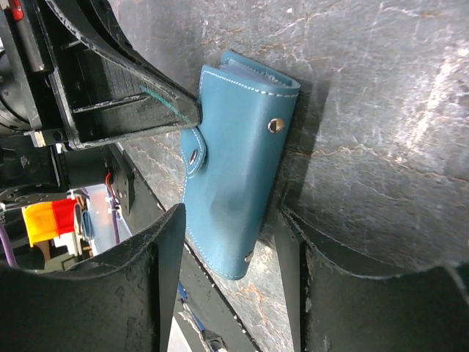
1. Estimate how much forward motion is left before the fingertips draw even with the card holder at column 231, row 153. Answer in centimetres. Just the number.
1.5
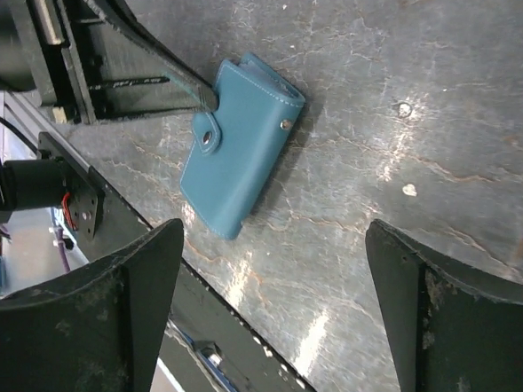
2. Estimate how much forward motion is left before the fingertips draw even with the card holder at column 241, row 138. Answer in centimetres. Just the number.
8.2
